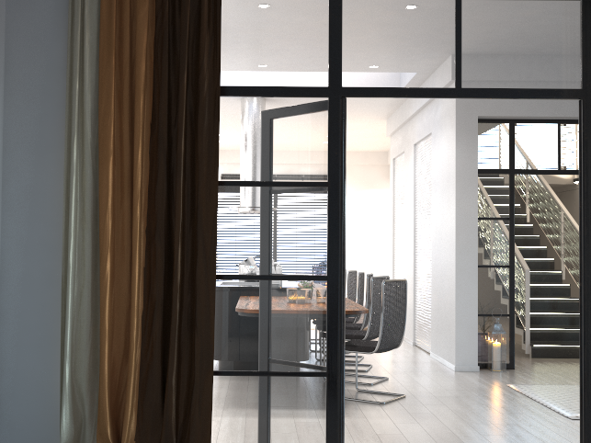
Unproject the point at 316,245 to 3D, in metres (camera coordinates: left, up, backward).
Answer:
(-0.11, -0.13, -4.48)

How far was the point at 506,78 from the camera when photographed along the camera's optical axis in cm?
456

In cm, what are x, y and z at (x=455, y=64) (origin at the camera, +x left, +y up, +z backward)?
(-88, 86, -454)

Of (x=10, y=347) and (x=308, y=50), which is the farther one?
(x=308, y=50)

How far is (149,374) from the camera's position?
408cm

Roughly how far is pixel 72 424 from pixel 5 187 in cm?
127

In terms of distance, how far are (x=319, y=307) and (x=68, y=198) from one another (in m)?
1.46

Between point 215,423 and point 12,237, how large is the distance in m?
1.47

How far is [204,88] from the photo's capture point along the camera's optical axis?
4115 mm

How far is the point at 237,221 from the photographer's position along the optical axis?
4462 millimetres

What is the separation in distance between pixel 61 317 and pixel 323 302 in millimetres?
1394

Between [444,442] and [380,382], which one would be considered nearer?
[444,442]

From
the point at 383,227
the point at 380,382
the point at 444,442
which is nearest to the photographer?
the point at 444,442

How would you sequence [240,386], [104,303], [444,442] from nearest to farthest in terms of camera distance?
[104,303], [240,386], [444,442]

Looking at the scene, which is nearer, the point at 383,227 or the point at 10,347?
the point at 10,347

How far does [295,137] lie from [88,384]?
1714mm

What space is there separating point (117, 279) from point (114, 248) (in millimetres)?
160

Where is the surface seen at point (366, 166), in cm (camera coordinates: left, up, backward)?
(-147, 114, -1715)

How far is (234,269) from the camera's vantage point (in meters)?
4.45

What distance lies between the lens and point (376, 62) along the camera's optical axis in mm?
4527

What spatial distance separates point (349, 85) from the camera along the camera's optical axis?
4515mm

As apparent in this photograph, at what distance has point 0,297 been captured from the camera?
4169 millimetres

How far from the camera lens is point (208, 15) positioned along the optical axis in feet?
13.6
